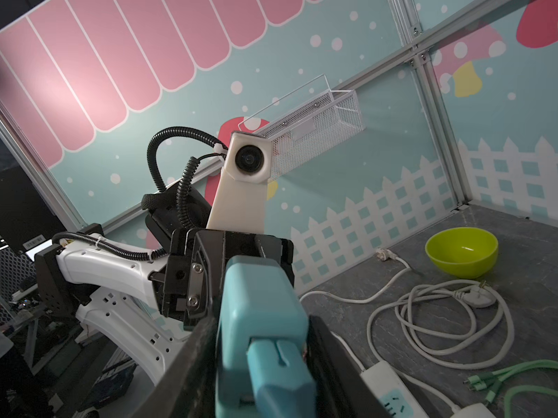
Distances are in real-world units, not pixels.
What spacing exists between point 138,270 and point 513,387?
0.51 metres

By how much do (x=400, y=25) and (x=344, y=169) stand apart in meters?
0.35

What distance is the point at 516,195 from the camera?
589 millimetres

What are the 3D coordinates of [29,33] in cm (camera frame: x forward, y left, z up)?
(51.5, 60.9, 39.9)

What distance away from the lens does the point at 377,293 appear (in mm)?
516

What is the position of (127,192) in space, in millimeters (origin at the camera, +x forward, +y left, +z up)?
(626, 427, 44)

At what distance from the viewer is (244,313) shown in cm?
6.9

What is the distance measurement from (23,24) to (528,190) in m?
1.23

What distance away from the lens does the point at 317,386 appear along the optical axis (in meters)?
0.07

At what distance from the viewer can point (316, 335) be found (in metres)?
0.08

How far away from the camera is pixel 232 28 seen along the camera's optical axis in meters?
0.57

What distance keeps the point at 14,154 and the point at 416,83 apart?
42.14 inches

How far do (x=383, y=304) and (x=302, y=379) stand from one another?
1.746 ft

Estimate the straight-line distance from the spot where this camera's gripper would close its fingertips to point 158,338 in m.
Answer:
0.39

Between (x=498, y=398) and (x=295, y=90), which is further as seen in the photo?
(x=295, y=90)

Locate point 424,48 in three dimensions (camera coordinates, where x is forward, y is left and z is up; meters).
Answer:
(0.583, -0.350, 0.363)

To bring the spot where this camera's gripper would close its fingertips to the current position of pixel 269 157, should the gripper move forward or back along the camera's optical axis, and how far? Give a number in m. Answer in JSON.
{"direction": "forward", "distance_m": 0.092}

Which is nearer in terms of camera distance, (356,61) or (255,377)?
(255,377)

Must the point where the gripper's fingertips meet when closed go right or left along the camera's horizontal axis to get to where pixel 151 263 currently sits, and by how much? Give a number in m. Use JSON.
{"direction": "left", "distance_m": 0.173}

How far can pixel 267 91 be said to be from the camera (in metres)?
0.61

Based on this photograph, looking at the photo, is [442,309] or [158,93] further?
[158,93]

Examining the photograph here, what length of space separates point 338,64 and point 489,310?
22.75 inches

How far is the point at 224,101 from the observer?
601 mm

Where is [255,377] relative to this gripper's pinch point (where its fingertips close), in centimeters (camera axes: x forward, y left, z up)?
(-3.5, 0.0, 0.8)

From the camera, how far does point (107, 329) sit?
0.36 metres

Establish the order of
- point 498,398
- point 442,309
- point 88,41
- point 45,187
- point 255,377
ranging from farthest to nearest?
point 45,187 > point 88,41 > point 442,309 > point 498,398 > point 255,377

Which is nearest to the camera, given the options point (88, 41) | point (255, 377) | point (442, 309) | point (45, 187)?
point (255, 377)
